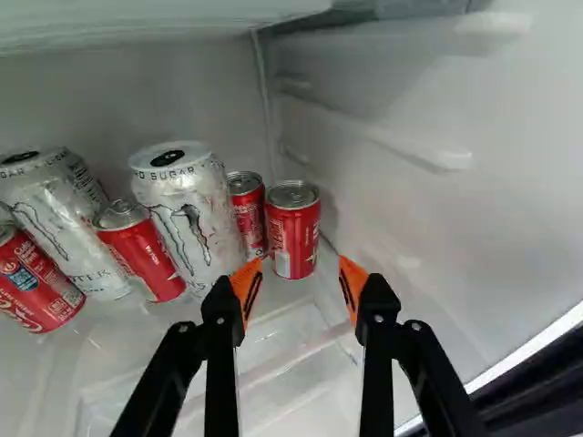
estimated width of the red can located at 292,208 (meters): 0.05
